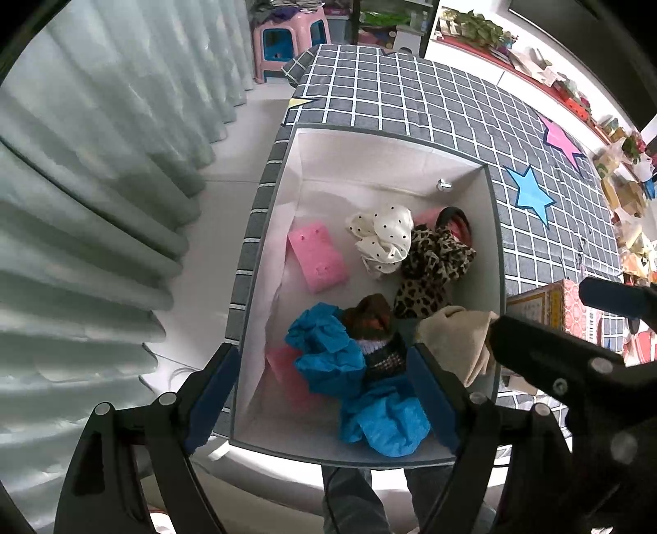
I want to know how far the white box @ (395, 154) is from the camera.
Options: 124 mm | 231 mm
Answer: 231 mm
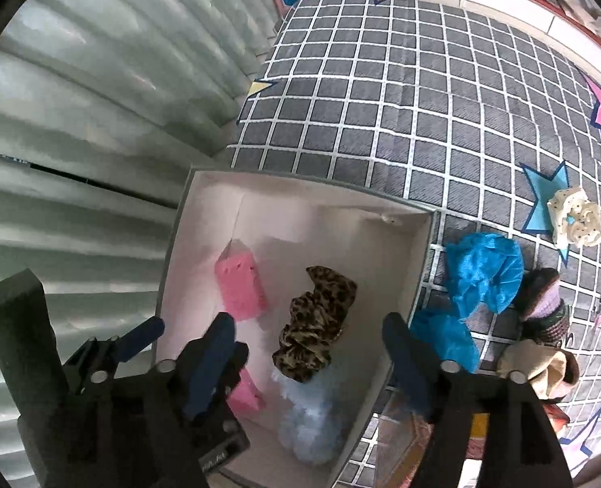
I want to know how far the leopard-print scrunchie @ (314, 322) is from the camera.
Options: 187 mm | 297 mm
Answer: 187 mm
